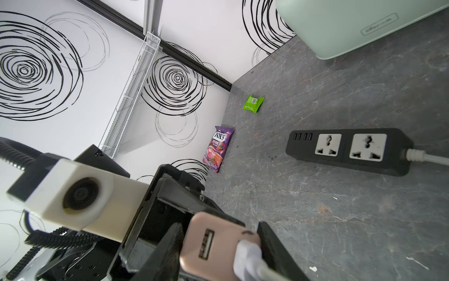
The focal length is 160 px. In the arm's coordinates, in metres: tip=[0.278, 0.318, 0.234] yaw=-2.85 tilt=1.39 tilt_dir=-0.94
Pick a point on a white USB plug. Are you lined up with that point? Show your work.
White USB plug: pixel (248, 260)
Spot straight below the gripper: (392, 259)
Offset right in the image ≈ 0.021 m, ignoring height (the point only appears left of the landing spot because of the viewpoint)
Offset up in the image ≈ -0.016 m
Image right, in the arm's axes = (cos(yaw), sin(yaw)) = (cos(-2.85), sin(-2.85)) = (-0.958, -0.287)
Image up, in the arm's axes = (-sin(yaw), cos(yaw)) = (0.287, -0.958)
Move = offset right × image right + offset up × image up = 0.021 × (-0.958, -0.287) + (-0.016) × (0.287, -0.958) = (-0.025, 0.009) m
Target = tip + move = (0.278, 0.318) + (-0.025, 0.009) = (0.253, 0.327) m
Distance to move = √((-0.025)² + 0.009²) = 0.027 m
Lined up (within 0.02 m)? 0.027 ≥ 0.02, so no
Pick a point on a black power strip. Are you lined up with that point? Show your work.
Black power strip: pixel (349, 150)
Spot straight below the gripper: (392, 259)
Offset right in the image ≈ 0.030 m, ignoring height (the point only appears left of the landing spot because of the viewpoint)
Offset up in the image ≈ 0.113 m
Image right, in the arm's axes = (cos(yaw), sin(yaw)) = (cos(-2.85), sin(-2.85)) = (-0.958, -0.287)
Image up, in the arm's axes = (-sin(yaw), cos(yaw)) = (0.287, -0.958)
Move = offset right × image right + offset up × image up = 0.030 × (-0.958, -0.287) + 0.113 × (0.287, -0.958) = (0.004, -0.117) m
Target = tip + move = (0.278, 0.318) + (0.004, -0.117) = (0.282, 0.201) m
Distance to move = √(0.004² + (-0.117)²) = 0.117 m
Lined up (within 0.02 m)? 0.117 ≥ 0.02, so no
